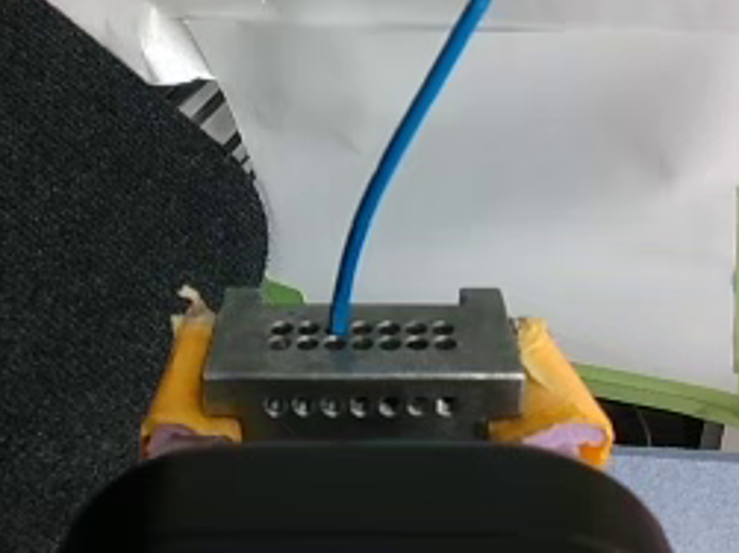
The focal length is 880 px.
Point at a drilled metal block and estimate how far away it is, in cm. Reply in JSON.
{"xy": [416, 377], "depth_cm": 11.3}
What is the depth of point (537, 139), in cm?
37.6
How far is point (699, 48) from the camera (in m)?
0.313
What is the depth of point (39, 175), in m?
0.425
